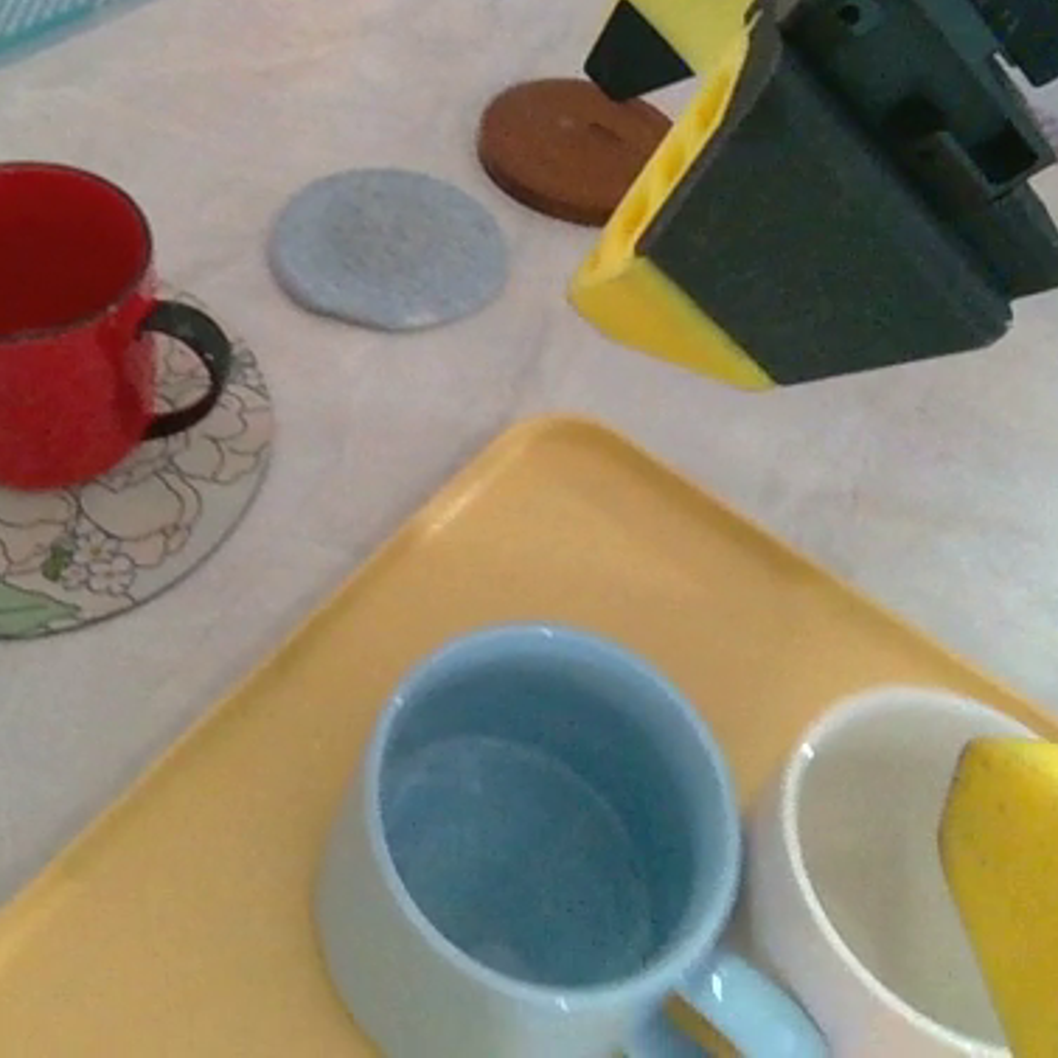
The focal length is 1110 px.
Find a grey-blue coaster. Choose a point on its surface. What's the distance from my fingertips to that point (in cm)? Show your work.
Where the fingertips would meet: at (391, 805), depth ≈ 9.3 cm
Grey-blue coaster: at (385, 248), depth ≈ 50.4 cm
Forward = object depth - fingertip depth = 50.4 - 9.3 = 41.1 cm
Right of the fingertips ≈ 0.1 cm
Down from the fingertips ≈ -9.9 cm
Total distance = √(forward² + right² + down²) = √(41.1² + 0.1² + (-9.9)²) = 42.3 cm
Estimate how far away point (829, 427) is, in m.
0.463
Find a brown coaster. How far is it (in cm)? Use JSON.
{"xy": [571, 152], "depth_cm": 55.9}
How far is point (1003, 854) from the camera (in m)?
0.086
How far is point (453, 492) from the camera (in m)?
0.410
